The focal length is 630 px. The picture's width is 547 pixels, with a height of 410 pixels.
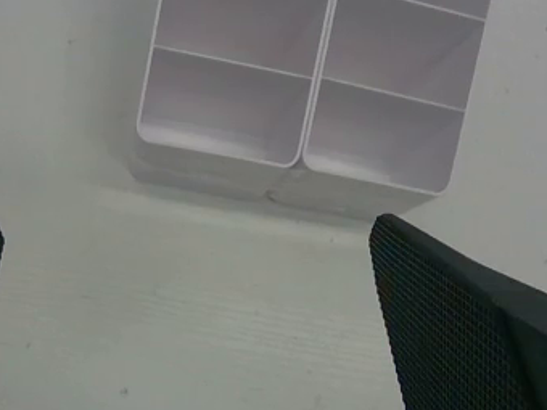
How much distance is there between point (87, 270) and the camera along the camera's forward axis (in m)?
0.38

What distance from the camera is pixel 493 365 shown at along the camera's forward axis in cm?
9.6

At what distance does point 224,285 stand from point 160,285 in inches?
1.60

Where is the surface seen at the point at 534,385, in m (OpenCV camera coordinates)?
(0.033, 0.023, 0.085)

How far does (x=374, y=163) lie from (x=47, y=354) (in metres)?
0.25

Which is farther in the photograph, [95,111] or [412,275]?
[95,111]

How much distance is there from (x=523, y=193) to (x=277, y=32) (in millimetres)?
229

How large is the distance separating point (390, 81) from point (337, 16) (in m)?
0.09

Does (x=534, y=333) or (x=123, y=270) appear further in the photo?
(x=123, y=270)

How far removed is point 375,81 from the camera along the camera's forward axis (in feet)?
1.45

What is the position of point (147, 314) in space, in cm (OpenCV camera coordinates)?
(-7.7, 6.6, 38.2)

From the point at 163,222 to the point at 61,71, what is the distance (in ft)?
0.41

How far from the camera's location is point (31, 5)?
0.42 metres

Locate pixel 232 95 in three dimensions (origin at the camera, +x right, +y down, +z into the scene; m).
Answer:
(-0.025, -0.066, 0.377)

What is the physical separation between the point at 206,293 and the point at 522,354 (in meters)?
0.32

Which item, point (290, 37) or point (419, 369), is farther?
point (290, 37)

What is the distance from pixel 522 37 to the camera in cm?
53.3

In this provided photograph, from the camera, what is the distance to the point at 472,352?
103 mm

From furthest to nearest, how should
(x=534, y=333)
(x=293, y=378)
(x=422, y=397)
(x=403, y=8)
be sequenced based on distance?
(x=293, y=378)
(x=403, y=8)
(x=422, y=397)
(x=534, y=333)

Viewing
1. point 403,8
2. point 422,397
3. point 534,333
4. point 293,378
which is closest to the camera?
point 534,333

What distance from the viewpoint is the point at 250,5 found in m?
0.37

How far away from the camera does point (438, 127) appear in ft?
1.29

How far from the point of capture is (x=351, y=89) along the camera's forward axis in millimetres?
364
